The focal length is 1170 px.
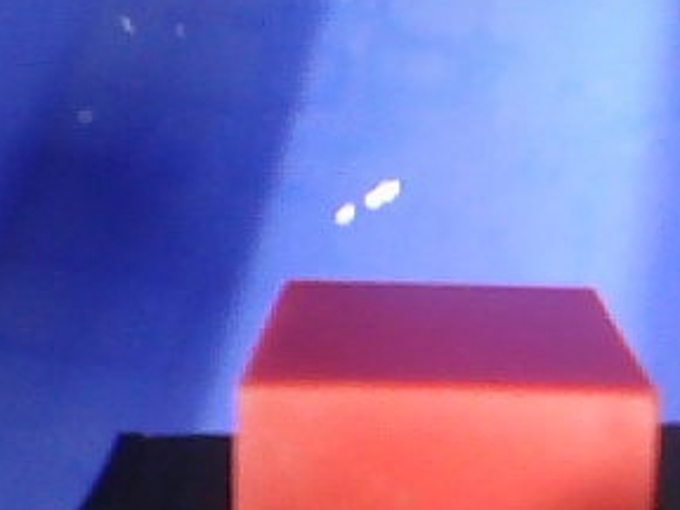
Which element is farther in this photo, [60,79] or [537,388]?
[60,79]

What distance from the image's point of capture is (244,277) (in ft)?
1.11

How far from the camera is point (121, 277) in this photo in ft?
1.12

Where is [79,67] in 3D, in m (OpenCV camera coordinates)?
(-0.082, -0.060, 0.375)

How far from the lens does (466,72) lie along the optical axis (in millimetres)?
366

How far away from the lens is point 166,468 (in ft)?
0.35

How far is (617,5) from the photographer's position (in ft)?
1.23

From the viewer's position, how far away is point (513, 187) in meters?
0.34

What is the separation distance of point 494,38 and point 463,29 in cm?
1.1

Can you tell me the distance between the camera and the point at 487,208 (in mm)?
342

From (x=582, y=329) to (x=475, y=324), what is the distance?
1.0 cm

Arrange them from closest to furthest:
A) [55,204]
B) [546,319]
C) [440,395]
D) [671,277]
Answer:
[440,395] → [546,319] → [671,277] → [55,204]

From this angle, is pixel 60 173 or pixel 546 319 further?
pixel 60 173

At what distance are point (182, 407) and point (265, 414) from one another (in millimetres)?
232

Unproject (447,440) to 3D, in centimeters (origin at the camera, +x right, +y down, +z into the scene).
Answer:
(0.9, 1.5, 9.3)

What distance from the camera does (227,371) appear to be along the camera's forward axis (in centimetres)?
32.8

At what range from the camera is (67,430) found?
0.32 metres

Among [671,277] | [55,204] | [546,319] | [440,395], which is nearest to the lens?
[440,395]

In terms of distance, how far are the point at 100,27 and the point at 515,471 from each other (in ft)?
1.04

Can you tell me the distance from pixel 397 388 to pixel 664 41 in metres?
0.30

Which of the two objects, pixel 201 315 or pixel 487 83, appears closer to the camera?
pixel 201 315

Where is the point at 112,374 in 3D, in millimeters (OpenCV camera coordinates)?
(-61, 32, 327)

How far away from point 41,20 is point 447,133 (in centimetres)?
12.5
